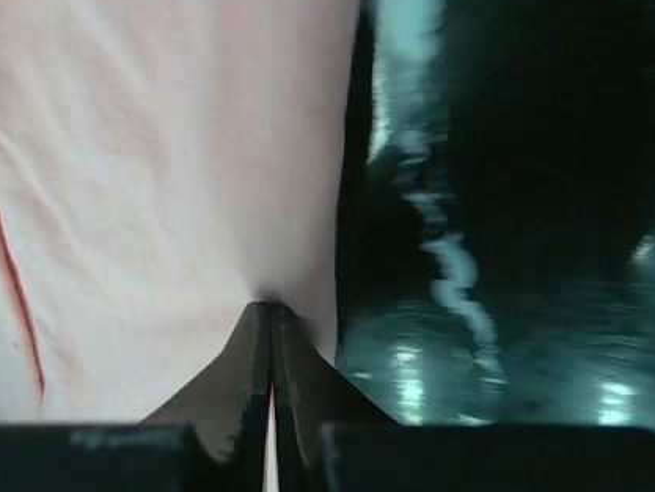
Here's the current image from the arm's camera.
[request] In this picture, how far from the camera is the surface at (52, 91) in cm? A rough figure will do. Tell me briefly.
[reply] 14 centimetres.
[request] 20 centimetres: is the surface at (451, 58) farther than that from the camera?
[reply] nope
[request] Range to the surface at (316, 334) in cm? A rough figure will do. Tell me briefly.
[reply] Approximately 15 centimetres.
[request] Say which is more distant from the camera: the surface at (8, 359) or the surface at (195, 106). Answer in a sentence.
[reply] My answer is the surface at (8, 359).
